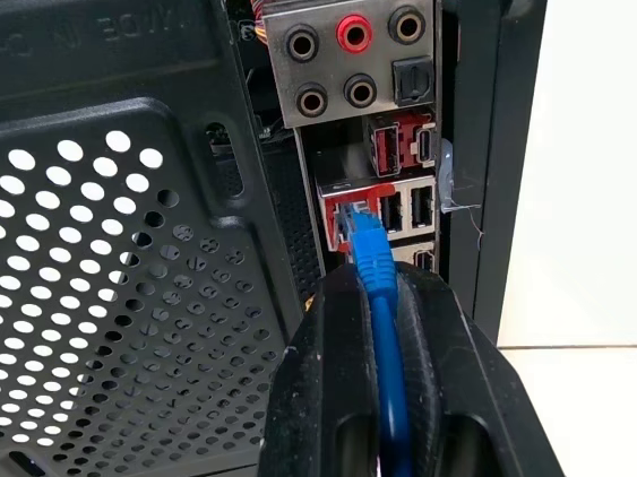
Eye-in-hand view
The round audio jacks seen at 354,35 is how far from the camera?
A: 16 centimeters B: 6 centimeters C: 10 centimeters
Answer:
C
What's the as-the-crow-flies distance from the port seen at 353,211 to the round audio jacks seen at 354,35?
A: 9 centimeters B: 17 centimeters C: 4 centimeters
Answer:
C
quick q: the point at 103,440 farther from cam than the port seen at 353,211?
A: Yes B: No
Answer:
A
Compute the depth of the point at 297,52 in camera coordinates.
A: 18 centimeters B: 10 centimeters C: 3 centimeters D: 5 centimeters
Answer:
B
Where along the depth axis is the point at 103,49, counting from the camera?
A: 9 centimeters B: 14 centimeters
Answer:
A
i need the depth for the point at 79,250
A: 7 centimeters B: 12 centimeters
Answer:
B
